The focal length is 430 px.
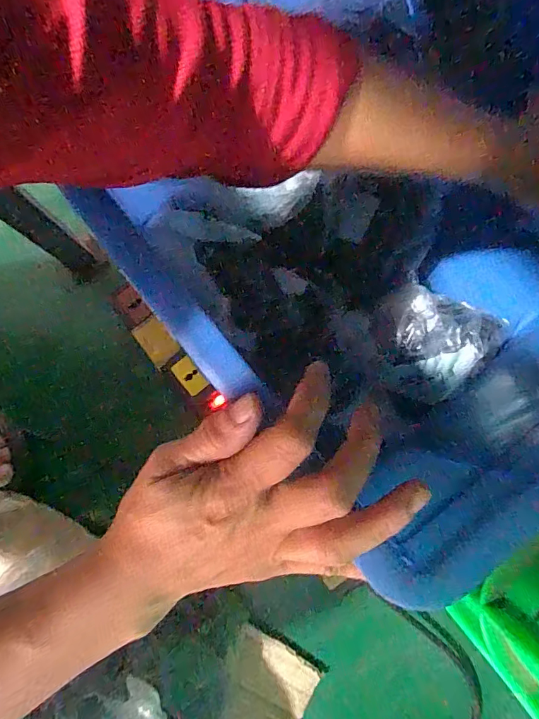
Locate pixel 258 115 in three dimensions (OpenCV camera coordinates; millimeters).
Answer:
(-5, -118, 211)

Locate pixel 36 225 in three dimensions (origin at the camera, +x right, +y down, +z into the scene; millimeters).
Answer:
(-227, -130, 424)

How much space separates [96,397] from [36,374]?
0.242 ft

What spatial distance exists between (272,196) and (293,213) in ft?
0.084

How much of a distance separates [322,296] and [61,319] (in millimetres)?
326

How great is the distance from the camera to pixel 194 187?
38.8 cm

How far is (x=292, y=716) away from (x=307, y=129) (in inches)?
21.04

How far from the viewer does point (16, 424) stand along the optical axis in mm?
495

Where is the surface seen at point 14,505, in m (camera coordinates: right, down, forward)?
(-0.277, 0.158, 0.474)

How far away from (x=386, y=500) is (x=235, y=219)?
31.1 centimetres

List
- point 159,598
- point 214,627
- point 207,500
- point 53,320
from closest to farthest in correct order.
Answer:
point 207,500 → point 159,598 → point 214,627 → point 53,320

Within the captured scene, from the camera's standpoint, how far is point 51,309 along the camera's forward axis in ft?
1.764

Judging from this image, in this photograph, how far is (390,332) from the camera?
1.488 feet

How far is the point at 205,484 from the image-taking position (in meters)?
0.190

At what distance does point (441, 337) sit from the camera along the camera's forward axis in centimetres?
45.5

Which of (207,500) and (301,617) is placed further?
(301,617)

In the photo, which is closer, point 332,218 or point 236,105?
point 236,105

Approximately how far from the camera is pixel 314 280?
443 millimetres

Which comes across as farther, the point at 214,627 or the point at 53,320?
the point at 53,320

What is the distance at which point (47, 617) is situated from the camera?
20.6 centimetres

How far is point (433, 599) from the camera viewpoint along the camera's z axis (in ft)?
0.620

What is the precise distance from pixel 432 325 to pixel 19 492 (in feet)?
1.572

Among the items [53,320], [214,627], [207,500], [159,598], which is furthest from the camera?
[53,320]
